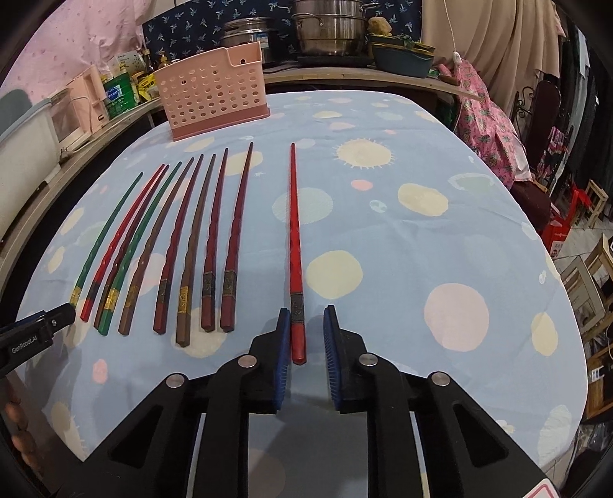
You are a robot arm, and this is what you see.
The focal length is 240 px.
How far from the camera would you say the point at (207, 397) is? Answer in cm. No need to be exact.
6 centimeters
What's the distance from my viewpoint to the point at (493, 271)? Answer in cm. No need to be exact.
13 centimeters
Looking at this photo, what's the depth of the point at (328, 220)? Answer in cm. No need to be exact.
18 centimeters
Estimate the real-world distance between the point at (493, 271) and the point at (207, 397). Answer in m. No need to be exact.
0.19 meters
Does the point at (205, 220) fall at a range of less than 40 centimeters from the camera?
Yes
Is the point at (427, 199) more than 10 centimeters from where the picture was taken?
Yes
